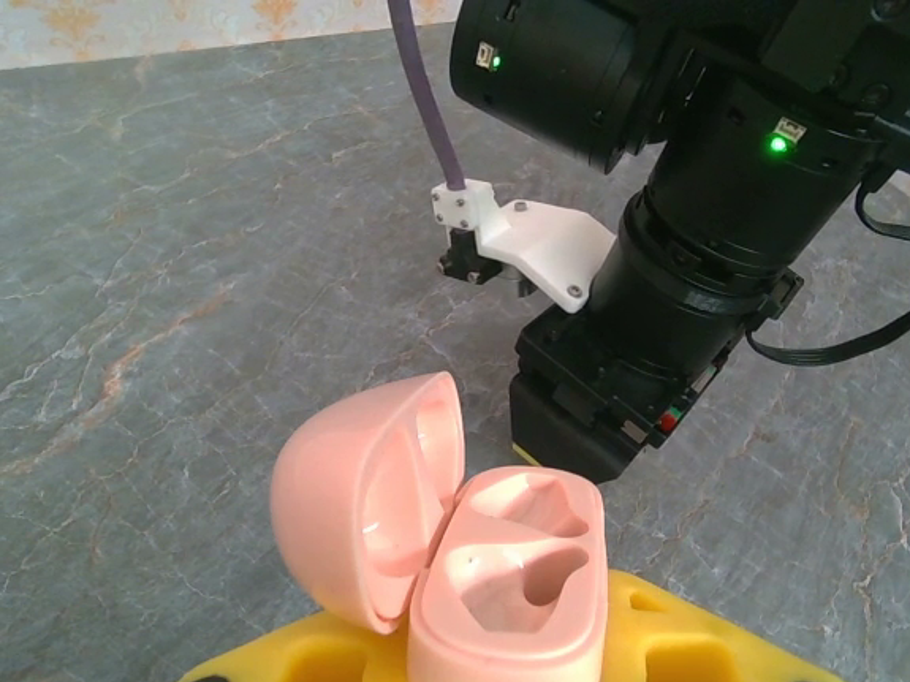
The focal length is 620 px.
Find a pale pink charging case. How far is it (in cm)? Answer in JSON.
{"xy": [515, 594], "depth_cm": 7.3}
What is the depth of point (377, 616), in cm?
6.4
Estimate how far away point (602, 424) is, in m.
0.244
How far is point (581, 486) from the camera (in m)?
0.092
